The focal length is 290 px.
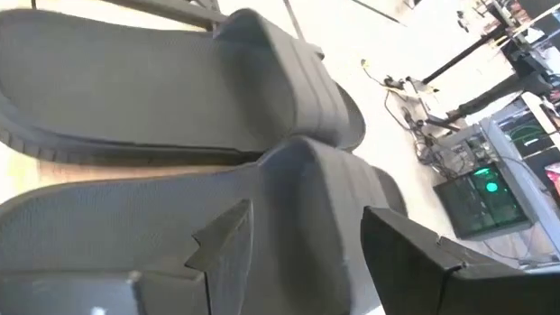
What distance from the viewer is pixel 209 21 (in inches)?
17.69

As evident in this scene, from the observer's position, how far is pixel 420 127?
2.763 m

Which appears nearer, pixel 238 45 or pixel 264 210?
pixel 264 210

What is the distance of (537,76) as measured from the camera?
228.0cm

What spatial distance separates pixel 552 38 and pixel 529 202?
120.7 cm

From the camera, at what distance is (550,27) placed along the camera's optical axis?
2.115m

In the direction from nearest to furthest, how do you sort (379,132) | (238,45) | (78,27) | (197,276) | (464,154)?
(197,276)
(78,27)
(238,45)
(379,132)
(464,154)

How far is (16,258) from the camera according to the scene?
88 millimetres

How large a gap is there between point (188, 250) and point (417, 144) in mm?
2838

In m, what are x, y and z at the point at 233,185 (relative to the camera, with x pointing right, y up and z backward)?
(-0.024, -0.014, -0.147)

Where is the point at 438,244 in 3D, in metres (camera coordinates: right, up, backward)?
(0.038, -0.021, -0.069)

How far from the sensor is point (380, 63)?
9.748 ft

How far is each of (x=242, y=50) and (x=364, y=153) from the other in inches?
77.70

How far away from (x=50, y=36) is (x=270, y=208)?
0.128 metres

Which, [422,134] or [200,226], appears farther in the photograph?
[422,134]

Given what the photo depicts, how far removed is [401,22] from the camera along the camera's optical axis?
411.1 centimetres

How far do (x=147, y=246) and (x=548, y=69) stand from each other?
3072 millimetres

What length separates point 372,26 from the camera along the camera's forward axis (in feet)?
10.982

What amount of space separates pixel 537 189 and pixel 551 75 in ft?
3.021

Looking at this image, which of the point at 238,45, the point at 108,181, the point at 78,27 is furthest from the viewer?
the point at 238,45

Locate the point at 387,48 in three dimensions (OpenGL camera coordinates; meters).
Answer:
(1.200, 1.220, -3.268)

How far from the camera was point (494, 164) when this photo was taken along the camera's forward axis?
7.201 feet

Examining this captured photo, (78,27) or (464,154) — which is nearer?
(78,27)
